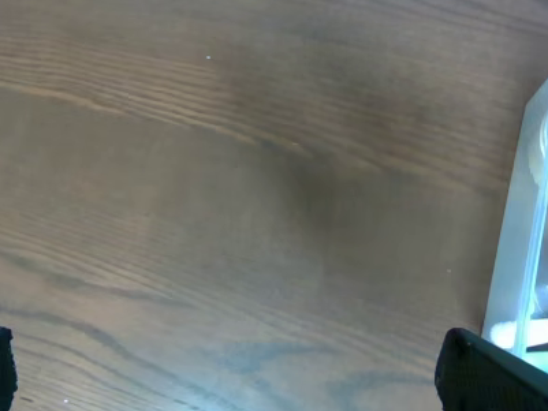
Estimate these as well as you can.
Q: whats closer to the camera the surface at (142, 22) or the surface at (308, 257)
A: surface at (308, 257)
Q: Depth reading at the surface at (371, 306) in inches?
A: 17.1
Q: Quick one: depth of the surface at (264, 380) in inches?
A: 16.4
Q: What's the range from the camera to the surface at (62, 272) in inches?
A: 17.5
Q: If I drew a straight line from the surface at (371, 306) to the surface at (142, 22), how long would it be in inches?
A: 16.6
